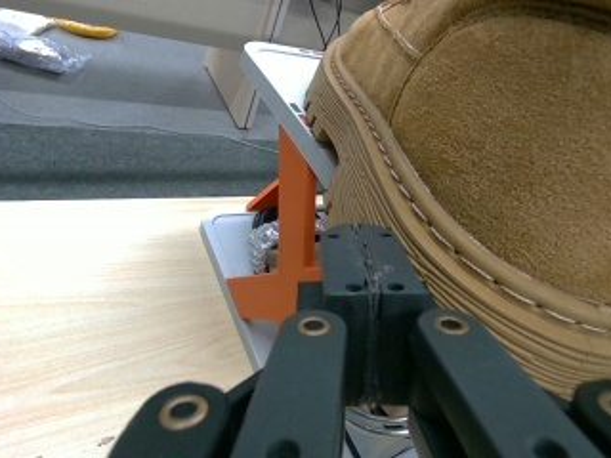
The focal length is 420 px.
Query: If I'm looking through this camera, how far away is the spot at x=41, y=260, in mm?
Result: 307
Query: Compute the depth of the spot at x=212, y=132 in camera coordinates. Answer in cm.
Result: 163.5
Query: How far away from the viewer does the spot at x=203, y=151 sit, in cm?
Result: 152.4
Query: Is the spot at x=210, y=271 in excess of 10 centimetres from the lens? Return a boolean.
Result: True
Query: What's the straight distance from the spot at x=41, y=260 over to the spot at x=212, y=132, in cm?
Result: 139.7
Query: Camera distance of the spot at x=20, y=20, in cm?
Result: 169.0
